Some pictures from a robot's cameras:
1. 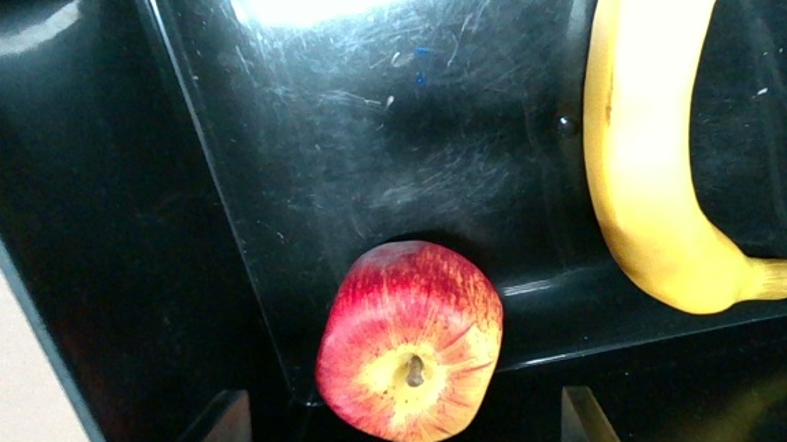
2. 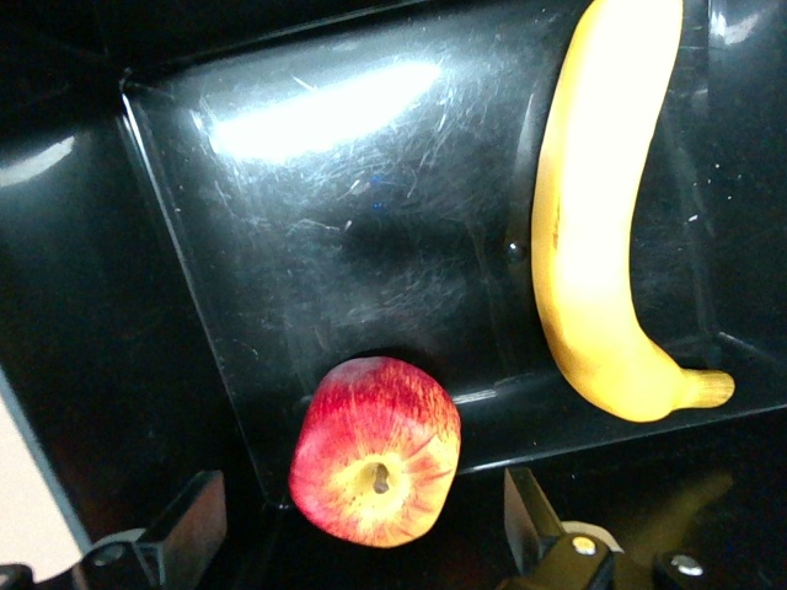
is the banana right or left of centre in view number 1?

Right.

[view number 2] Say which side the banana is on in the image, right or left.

Right.

